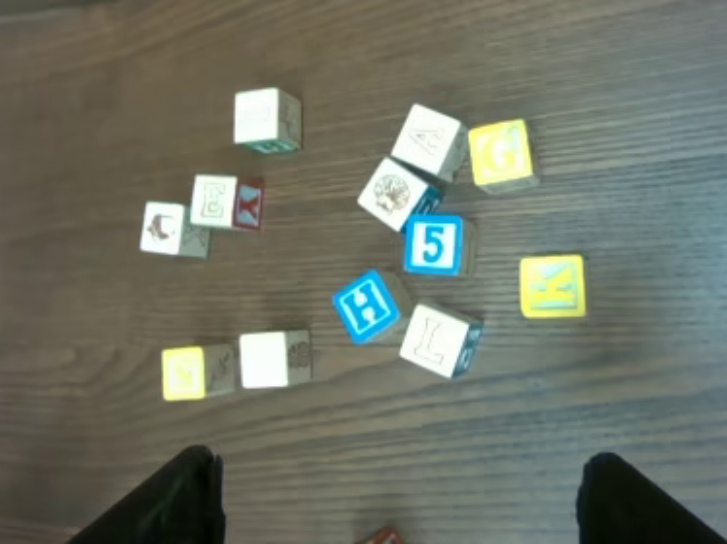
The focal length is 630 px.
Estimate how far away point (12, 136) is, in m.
0.488
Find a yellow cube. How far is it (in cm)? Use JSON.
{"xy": [553, 274], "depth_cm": 30.4}
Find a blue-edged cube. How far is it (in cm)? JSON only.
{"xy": [372, 302], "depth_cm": 33.5}
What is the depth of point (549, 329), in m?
0.333
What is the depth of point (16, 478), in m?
0.458
